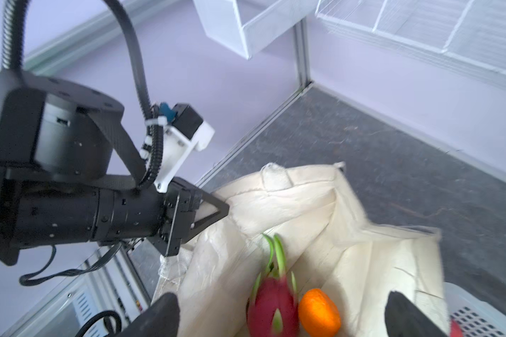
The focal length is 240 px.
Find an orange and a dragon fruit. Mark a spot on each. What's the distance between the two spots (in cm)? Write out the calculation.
Orange: pixel (319, 318), depth ≈ 37.9 cm
Dragon fruit: pixel (273, 318), depth ≈ 37.8 cm
Offset across the image ≈ 7.3 cm
Depth offset = 37.9 − 37.8 = 0.1 cm
Total distance = √(offset across the image² + depth offset²) = √(7.3² + 0.1²) = 7.3 cm
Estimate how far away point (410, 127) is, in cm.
64.8
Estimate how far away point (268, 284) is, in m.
0.41
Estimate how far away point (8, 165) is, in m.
0.16
